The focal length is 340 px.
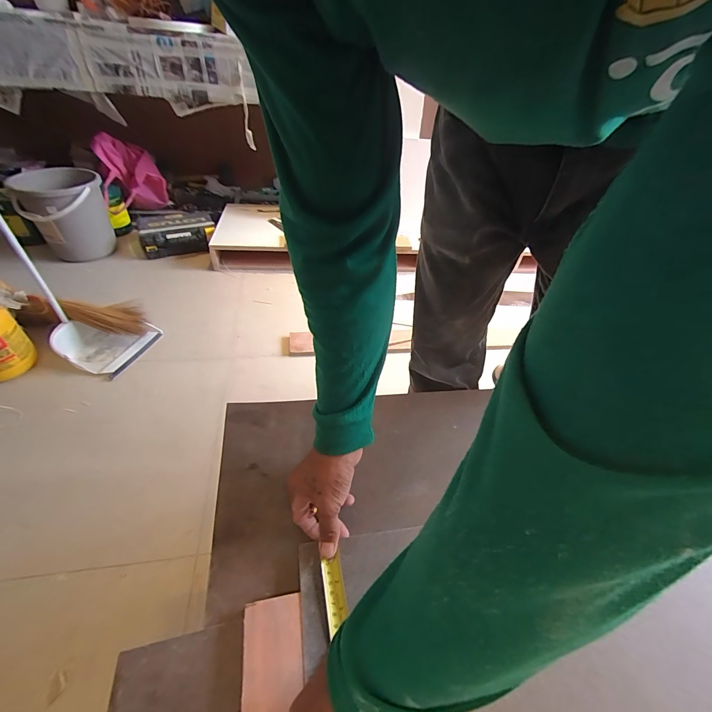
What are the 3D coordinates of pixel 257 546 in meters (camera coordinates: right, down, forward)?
(-0.125, 0.242, 0.436)

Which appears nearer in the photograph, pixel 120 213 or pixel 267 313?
pixel 267 313

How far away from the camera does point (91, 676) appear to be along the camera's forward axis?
569mm

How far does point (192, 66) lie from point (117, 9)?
33.4cm

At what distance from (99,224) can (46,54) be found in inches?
21.26

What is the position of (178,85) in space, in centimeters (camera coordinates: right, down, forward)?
(-66.4, -101.3, 128.4)

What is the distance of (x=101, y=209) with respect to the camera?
4.553 ft

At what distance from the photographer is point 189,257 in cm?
151.9

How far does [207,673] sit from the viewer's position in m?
0.350

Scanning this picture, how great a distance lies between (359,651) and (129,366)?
111.5 cm

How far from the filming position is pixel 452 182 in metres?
0.436

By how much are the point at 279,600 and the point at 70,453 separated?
32.70 inches

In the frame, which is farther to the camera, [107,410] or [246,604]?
[107,410]

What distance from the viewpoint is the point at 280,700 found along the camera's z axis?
0.327 meters

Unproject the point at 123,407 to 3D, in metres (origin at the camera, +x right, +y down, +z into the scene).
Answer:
(-0.645, 0.142, 0.954)

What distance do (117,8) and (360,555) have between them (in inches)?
76.10

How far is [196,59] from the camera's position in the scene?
125.5cm

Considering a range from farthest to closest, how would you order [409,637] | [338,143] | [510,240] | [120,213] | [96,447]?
[120,213] > [96,447] > [510,240] > [338,143] > [409,637]

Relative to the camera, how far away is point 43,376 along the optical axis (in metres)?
1.012

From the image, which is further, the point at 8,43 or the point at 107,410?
the point at 8,43

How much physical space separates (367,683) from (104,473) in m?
0.917

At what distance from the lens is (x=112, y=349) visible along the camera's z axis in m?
1.102

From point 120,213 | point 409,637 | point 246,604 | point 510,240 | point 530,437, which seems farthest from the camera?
point 120,213
